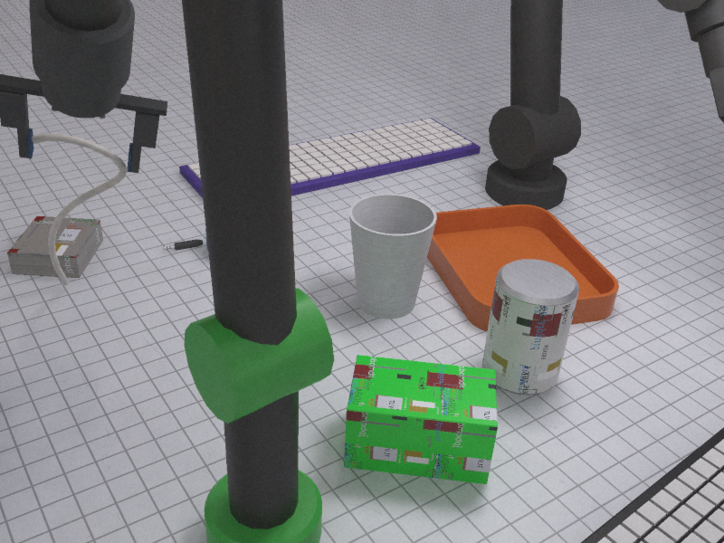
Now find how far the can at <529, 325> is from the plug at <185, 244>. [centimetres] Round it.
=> About 44 centimetres, straight-line.
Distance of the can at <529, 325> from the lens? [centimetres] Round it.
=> It's roughly 69 centimetres from the lens.
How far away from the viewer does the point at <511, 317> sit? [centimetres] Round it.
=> The point at <511, 317> sits about 70 centimetres away.
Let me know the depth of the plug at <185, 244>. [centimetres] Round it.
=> I'd estimate 93 centimetres.
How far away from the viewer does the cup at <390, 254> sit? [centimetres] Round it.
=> It's about 77 centimetres away.
